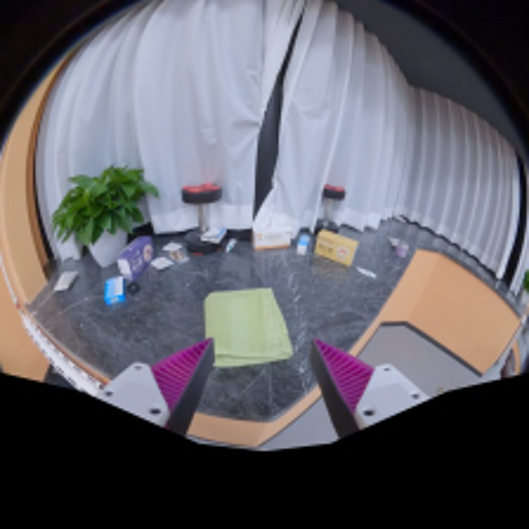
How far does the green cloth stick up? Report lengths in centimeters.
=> It's 4.5 centimetres tall.
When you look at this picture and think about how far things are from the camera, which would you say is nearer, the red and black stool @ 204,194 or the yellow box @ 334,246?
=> The red and black stool is closer to the camera.
